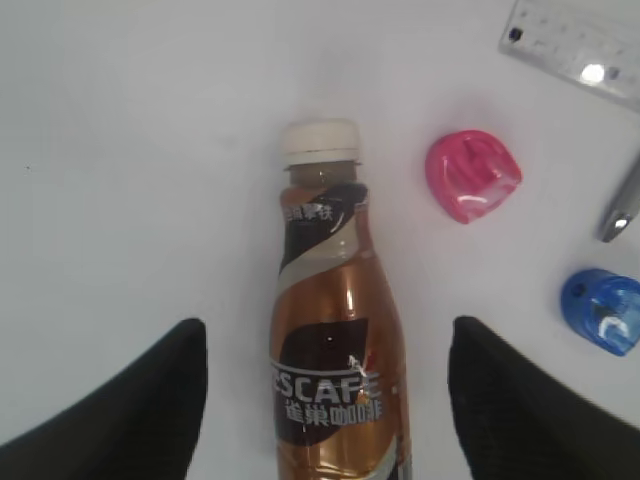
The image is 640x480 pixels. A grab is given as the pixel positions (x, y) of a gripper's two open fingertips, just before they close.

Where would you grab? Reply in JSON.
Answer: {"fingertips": [[462, 243], [466, 108]]}

